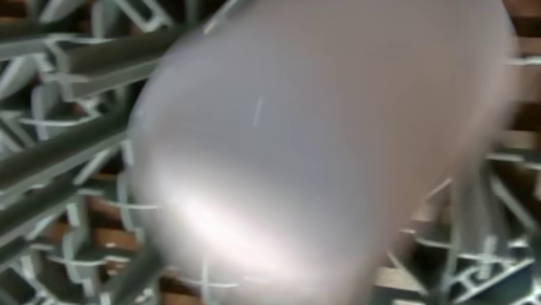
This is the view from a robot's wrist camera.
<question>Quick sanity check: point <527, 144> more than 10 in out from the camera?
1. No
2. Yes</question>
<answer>1. No</answer>
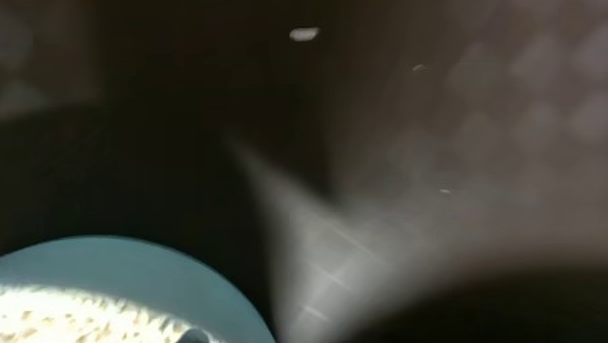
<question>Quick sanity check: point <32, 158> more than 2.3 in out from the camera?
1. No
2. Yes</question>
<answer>2. Yes</answer>
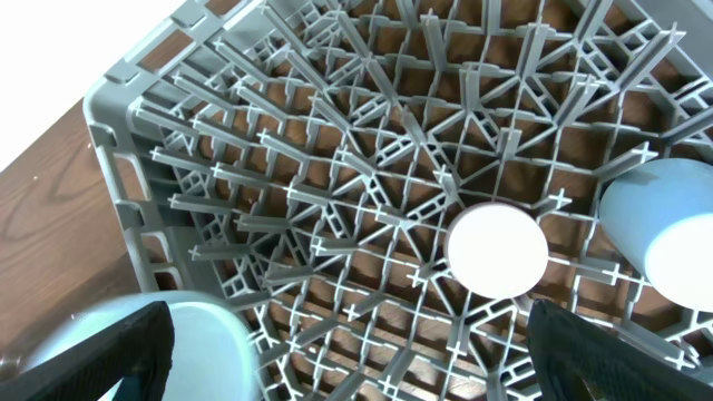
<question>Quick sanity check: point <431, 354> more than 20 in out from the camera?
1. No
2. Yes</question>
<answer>1. No</answer>
